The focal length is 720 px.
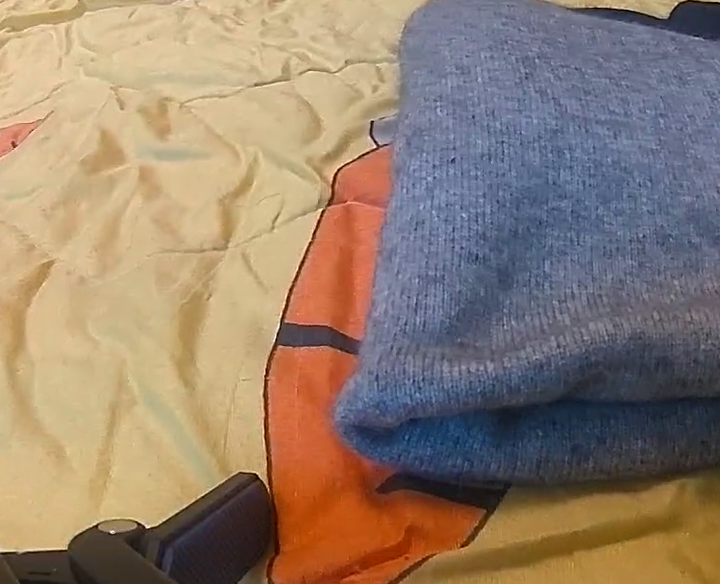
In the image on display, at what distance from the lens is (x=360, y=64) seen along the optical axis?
1.214 ft

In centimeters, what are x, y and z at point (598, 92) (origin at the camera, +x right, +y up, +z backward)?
(7.1, 6.1, -20.5)

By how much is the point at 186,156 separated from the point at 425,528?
20.8 cm

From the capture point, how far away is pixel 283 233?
0.815 feet

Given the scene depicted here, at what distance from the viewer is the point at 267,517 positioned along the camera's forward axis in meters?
0.15

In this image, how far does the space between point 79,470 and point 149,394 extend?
3.0cm

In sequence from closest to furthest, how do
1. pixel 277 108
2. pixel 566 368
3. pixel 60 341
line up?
pixel 566 368
pixel 60 341
pixel 277 108

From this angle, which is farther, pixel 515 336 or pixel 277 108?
pixel 277 108

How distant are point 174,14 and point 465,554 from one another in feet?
1.48

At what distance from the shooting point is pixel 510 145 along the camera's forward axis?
0.19 metres

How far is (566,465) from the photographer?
0.485 ft

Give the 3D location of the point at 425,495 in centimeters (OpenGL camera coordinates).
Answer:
(1.4, -4.5, -15.6)

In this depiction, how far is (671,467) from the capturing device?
0.478 feet

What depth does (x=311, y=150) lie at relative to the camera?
0.29 m

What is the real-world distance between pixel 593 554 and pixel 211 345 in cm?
12.1

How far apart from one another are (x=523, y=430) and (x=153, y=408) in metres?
0.10

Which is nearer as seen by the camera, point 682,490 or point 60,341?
point 682,490

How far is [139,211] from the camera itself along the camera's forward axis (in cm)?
26.8

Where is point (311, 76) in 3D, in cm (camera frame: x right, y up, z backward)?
(-2.8, 11.1, -36.1)

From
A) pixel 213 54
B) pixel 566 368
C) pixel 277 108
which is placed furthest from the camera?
pixel 213 54

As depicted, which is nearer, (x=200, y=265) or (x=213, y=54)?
(x=200, y=265)

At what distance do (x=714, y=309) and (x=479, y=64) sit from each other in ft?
0.36

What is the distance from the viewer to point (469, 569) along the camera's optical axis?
14.0cm
